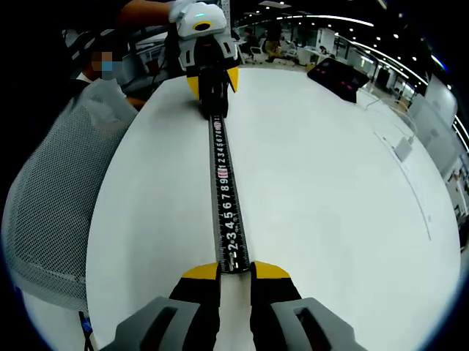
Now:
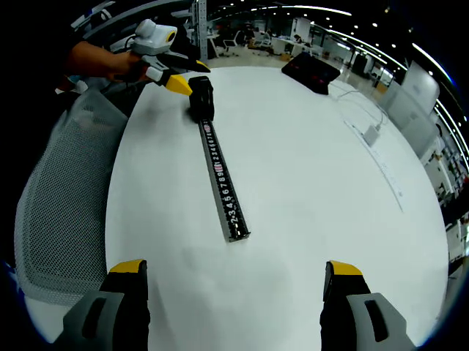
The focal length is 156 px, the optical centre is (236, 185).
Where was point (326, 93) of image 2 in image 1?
[354, 101]
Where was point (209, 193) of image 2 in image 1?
[208, 201]
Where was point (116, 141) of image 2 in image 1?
[122, 135]
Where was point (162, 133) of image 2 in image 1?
[168, 129]
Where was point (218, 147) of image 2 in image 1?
[226, 147]
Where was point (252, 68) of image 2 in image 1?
[276, 71]
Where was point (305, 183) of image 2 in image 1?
[331, 201]
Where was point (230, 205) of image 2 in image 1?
[229, 224]
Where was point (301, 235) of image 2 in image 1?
[319, 271]
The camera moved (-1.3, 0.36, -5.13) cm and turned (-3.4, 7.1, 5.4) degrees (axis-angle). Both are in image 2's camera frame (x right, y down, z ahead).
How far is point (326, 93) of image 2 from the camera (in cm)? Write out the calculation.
Match in image 1: (354, 101)
Lens distortion: too large to triangulate
Depth ≈ 40.5 cm
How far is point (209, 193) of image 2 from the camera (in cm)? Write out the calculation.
Match in image 1: (208, 201)
Lens distortion: small
With the camera's turn undone = (208, 201) rotated by (3.4, -7.1, -5.4) degrees = (189, 196)
Shift in x = 189 − 209 = -20 px
Pixels from centre = 189 − 236 = -47 px
Depth = (focal length × move right − pixels from centre × move ahead) / shift = (156 × (-1.3) − (-47) × (-5.13)) / (-20) = (-202.8 − 241.11) / (-20) = -443.91 / (-20) = 22.2 cm
